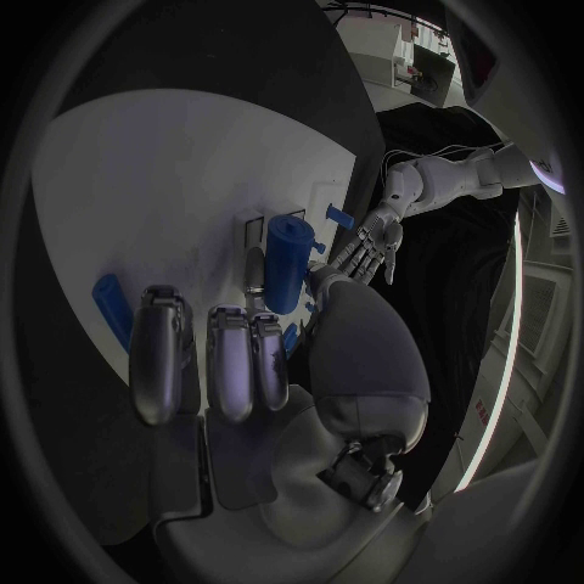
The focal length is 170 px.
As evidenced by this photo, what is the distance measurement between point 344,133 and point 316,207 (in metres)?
0.110

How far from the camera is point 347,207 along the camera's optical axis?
362mm

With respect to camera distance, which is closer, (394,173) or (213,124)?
(213,124)

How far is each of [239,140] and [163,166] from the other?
50mm

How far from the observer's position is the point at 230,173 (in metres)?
0.093

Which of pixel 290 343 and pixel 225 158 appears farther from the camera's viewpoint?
pixel 290 343

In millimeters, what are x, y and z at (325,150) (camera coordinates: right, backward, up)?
(46, -174, 140)

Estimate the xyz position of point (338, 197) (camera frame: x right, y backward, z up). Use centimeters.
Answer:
(9.1, -27.1, 13.4)

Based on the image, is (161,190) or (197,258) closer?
(161,190)

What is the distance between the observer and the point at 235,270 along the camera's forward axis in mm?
137

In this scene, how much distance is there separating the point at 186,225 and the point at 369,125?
39.9 cm

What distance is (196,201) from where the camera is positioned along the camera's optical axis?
8.3cm

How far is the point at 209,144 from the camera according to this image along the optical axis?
0.239 ft

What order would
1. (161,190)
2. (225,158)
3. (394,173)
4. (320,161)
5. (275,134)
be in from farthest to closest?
(394,173) → (320,161) → (275,134) → (225,158) → (161,190)

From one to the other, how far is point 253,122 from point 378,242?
33.7cm

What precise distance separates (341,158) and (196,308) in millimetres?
258

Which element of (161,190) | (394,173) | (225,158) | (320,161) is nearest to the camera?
(161,190)

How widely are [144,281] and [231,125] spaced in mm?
89

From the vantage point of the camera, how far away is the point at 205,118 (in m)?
0.063

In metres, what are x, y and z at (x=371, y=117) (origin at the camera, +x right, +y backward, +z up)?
(0.186, -0.262, 0.310)

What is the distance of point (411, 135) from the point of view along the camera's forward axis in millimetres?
806

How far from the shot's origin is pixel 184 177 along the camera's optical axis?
7.0 centimetres

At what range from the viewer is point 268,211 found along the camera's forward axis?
14.0 centimetres
